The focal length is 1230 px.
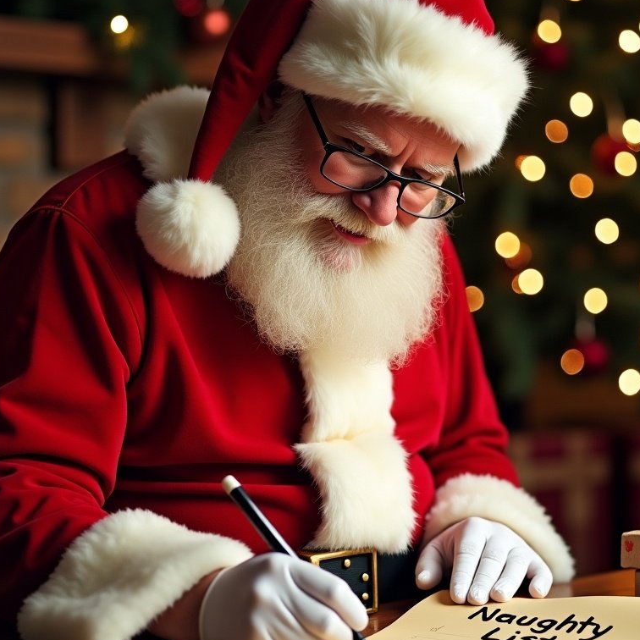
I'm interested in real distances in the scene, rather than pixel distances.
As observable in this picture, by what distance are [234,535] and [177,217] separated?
1.22 ft

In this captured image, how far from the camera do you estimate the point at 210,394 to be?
4.72 feet

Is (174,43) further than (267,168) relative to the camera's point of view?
Yes

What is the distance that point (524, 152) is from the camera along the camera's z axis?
3.32 meters

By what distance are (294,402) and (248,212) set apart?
0.78 ft

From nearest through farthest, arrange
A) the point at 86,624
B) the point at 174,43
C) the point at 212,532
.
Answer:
the point at 86,624, the point at 212,532, the point at 174,43

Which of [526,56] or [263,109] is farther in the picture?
[526,56]

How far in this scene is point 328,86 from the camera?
141 cm

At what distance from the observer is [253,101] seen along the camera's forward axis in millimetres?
1427

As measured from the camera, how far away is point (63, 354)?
52.8 inches

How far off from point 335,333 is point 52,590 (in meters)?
0.50

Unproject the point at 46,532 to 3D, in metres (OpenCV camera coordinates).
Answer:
(-0.26, 0.21, 1.20)

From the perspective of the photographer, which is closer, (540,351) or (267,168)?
(267,168)

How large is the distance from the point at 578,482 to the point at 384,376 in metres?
2.01

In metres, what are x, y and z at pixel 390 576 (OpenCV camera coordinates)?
(0.09, 0.31, 1.48)

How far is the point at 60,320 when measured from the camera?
1357mm

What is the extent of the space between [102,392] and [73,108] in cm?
169

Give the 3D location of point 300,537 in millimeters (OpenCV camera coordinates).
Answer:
(-24, 256, 1448)

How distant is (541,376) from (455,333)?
251 cm

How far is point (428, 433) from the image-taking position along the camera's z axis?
166cm

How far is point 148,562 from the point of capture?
1.14 m

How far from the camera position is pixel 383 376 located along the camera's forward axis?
5.15 ft

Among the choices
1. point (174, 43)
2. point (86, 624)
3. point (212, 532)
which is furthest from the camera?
point (174, 43)
